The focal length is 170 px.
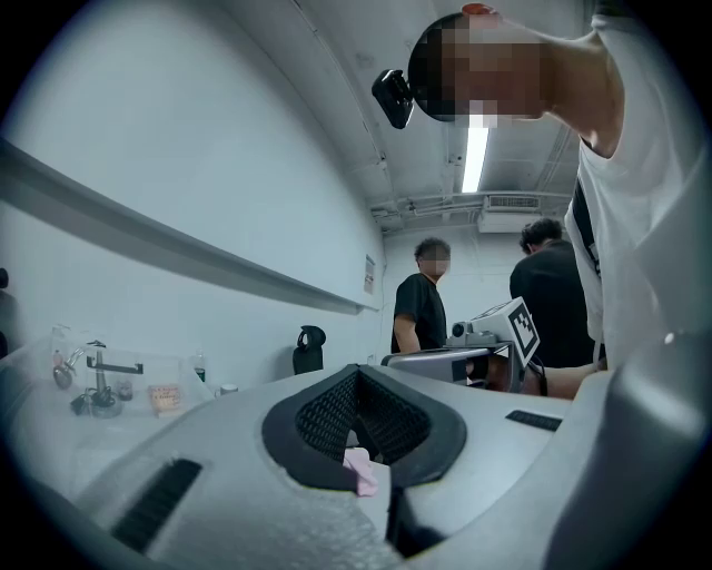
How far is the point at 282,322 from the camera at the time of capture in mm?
1197

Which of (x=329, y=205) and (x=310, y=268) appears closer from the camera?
(x=310, y=268)

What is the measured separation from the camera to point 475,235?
2.550m

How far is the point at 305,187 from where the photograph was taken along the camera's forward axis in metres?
1.229

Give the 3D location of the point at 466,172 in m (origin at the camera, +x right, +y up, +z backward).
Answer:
(1.172, 1.186, -1.403)

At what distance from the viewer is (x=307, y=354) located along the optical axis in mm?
1097

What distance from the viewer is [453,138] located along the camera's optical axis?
1.390 meters

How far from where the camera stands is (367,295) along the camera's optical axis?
2.354m

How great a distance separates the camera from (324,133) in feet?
4.666

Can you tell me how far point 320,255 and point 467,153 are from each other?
5.639 ft

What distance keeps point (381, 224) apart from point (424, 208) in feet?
2.623

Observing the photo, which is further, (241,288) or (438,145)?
(438,145)

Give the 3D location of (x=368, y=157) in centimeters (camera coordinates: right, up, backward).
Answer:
(15.3, 150.1, -172.6)

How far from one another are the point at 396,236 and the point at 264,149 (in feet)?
8.656

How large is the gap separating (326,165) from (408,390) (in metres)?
1.917

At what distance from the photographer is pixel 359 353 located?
239.5 cm

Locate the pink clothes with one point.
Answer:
(362, 471)

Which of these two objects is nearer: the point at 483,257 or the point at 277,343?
the point at 277,343
